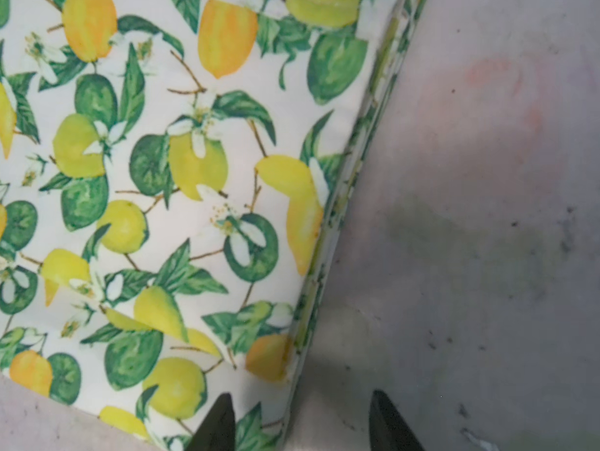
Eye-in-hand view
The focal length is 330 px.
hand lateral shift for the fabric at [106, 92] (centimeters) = 6.8 to the left
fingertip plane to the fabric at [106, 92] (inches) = 2.4
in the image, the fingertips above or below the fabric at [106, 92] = below
